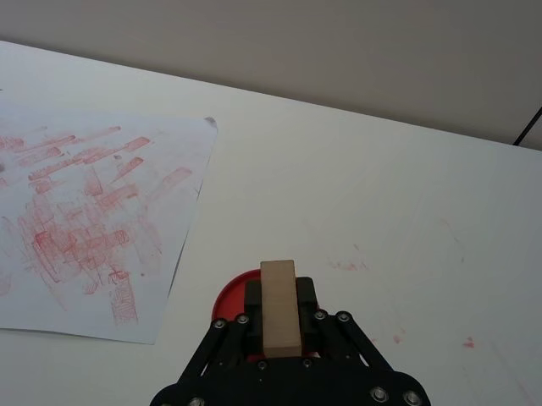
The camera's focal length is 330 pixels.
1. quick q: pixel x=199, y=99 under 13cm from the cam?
No.
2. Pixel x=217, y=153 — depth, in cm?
28.8cm.
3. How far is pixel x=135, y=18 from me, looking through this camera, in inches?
13.2in.
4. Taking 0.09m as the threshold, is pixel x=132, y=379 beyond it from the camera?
Yes.
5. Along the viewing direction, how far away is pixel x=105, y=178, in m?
0.262m.
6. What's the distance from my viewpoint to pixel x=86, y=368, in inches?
7.3in.
